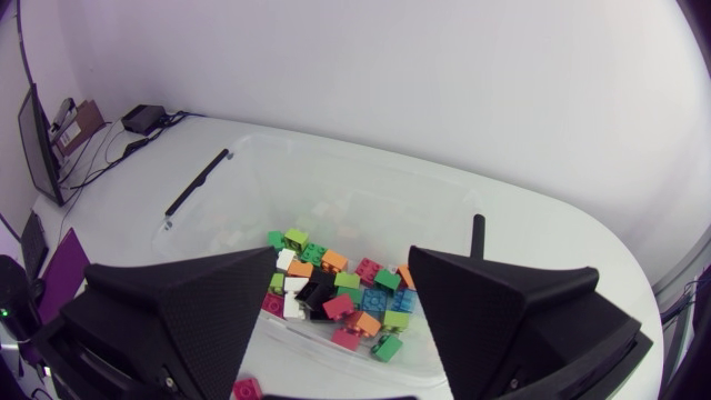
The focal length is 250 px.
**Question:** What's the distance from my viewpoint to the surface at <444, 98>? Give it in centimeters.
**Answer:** 42.7 cm, roughly.

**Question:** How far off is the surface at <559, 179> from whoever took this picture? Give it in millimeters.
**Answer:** It's roughly 417 mm from the lens.

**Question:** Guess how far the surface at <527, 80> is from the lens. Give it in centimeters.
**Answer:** 32.9 cm, roughly.

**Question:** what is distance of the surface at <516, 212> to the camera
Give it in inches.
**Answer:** Depth: 16.4 in.

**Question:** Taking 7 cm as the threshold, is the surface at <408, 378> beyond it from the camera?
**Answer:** yep

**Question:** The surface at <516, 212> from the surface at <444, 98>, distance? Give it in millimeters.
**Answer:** I'd say 264 mm.

